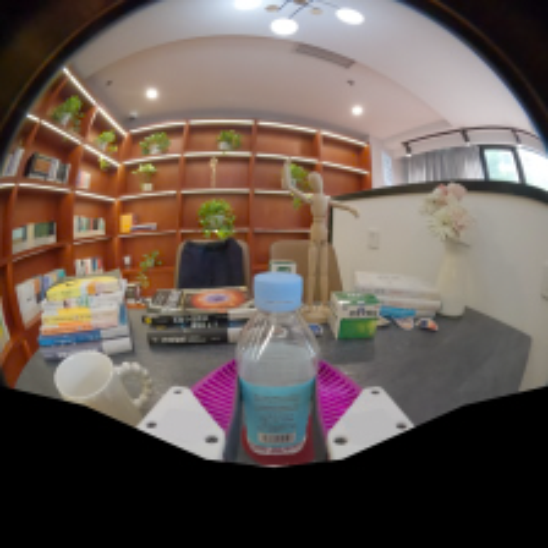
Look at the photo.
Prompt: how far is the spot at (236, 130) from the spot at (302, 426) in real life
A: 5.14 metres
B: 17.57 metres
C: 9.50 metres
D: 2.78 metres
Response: D

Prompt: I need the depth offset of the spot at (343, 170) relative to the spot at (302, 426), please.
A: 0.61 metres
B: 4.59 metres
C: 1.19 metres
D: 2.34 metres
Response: D

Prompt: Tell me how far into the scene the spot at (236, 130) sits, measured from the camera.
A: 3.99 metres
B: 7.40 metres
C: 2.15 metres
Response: C

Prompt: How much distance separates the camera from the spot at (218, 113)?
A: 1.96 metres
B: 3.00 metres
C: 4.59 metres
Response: A

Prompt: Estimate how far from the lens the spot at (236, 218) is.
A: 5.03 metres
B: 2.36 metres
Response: B

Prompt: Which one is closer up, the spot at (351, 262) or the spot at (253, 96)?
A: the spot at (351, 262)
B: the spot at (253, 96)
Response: A

